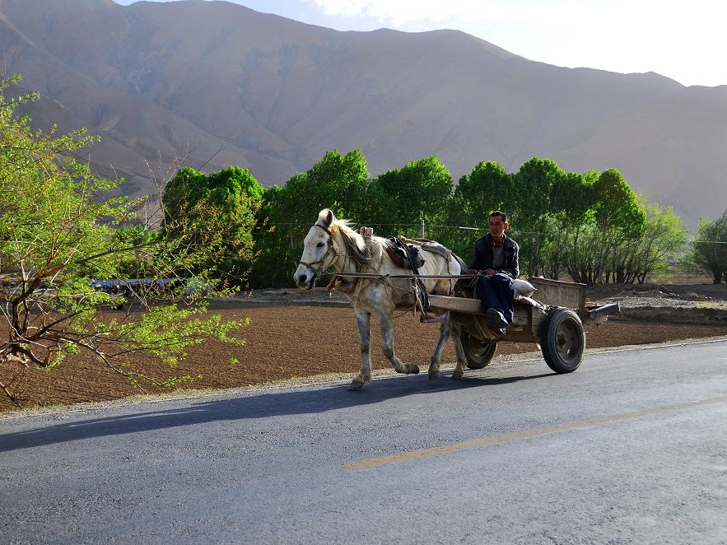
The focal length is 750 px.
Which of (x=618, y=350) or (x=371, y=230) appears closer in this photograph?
(x=371, y=230)

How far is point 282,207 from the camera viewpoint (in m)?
49.8

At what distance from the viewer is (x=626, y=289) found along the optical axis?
54.5 m

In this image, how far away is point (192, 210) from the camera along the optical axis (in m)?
10.2

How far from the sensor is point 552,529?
13.7 ft

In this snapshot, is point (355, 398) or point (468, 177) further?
point (468, 177)

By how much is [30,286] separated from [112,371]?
4.67 m

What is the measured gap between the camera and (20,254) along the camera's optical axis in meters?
9.23

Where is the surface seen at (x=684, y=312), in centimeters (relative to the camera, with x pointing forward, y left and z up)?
(2927, -1257, -156)

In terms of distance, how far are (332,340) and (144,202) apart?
34.7ft

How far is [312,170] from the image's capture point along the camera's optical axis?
52.9 metres

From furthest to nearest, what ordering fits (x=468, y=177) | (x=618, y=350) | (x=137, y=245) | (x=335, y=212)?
(x=468, y=177) → (x=335, y=212) → (x=618, y=350) → (x=137, y=245)

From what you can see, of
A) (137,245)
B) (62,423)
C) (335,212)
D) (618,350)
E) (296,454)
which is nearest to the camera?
(296,454)

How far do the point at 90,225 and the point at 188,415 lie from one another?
3.20 meters

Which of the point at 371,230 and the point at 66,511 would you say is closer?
the point at 66,511

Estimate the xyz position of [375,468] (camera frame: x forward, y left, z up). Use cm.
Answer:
(542, -9, -143)

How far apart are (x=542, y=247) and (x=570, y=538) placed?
56.4m

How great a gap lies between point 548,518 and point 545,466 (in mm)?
1143

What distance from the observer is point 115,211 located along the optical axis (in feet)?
33.6

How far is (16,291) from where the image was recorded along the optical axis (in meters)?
9.84

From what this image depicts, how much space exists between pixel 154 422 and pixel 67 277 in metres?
3.53

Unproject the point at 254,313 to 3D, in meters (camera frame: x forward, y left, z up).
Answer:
(31.59, 4.60, -1.72)

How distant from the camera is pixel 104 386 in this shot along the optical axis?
41.0 feet
